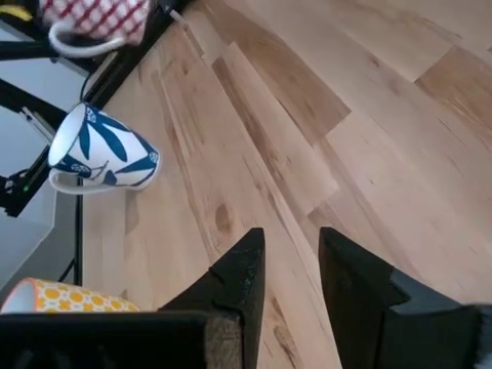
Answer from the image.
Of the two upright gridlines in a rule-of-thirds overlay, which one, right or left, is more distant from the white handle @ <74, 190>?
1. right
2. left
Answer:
1
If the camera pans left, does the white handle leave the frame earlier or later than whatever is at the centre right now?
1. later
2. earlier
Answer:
1
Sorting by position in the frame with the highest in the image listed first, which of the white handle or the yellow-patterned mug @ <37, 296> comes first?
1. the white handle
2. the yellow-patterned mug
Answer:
1
